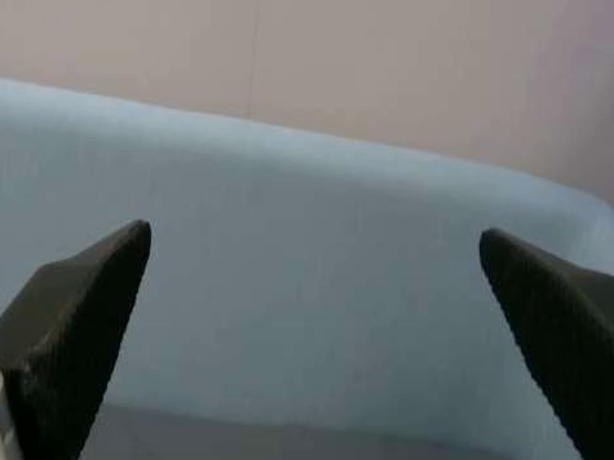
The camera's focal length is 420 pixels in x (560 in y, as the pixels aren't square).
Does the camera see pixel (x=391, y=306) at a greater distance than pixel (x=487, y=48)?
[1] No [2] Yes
1
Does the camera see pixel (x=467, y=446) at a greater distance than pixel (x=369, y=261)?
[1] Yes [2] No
1
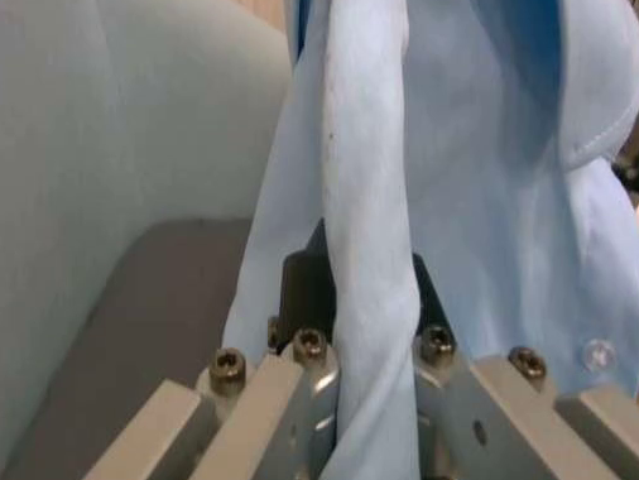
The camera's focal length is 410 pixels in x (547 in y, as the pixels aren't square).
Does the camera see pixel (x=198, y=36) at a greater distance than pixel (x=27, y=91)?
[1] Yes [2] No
1
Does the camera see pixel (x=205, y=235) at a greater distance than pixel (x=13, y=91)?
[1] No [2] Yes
2
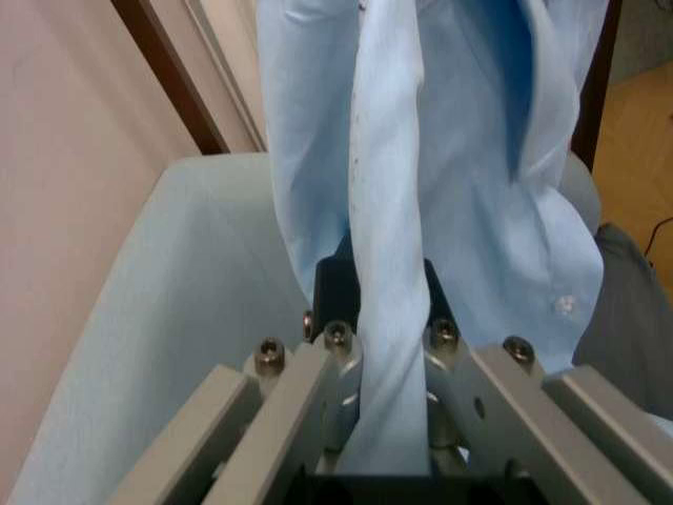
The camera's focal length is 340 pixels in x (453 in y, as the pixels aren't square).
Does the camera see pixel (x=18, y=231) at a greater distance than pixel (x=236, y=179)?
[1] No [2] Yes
1
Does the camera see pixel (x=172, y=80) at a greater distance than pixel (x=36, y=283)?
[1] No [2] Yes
2
